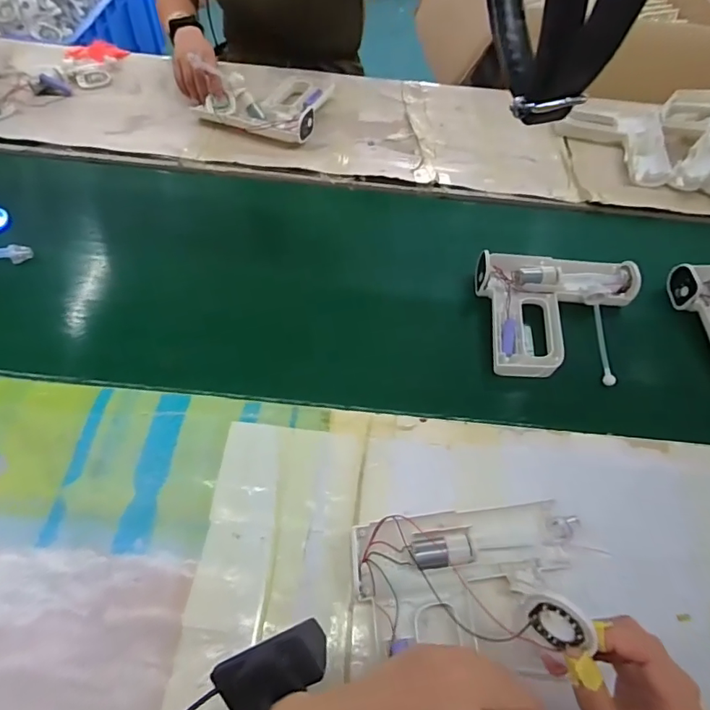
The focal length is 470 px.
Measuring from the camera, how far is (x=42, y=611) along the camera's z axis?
41.8cm

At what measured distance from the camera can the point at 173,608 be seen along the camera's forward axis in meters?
0.42

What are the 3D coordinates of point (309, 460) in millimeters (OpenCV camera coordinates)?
(-48, 111, 494)

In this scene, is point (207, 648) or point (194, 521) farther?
point (194, 521)

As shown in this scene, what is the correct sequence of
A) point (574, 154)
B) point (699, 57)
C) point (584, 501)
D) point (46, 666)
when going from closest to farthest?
point (46, 666), point (584, 501), point (574, 154), point (699, 57)

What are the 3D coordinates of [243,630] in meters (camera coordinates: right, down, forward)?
(-0.096, 0.238, 0.408)

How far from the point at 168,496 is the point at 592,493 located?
17.19 inches

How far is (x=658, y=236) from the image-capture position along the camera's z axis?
76.8 centimetres

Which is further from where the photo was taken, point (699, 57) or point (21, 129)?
point (699, 57)

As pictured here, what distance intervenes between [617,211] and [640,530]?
513 mm

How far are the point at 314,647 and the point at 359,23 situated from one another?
1.17m

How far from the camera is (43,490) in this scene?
1.538 feet

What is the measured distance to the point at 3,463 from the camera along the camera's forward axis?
47.7 cm

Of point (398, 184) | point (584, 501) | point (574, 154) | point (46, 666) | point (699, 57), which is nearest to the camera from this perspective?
point (46, 666)

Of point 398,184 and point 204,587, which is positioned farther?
point 398,184

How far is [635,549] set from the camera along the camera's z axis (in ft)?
1.55

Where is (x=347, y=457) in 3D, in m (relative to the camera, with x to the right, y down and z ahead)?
(-0.008, 0.109, 0.502)

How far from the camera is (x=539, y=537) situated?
0.46m

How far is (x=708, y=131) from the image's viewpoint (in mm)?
825

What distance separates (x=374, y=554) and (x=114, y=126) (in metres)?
0.81

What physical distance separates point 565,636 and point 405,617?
0.15 m

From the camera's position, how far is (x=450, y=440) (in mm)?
509

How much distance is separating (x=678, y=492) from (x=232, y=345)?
2.046 feet
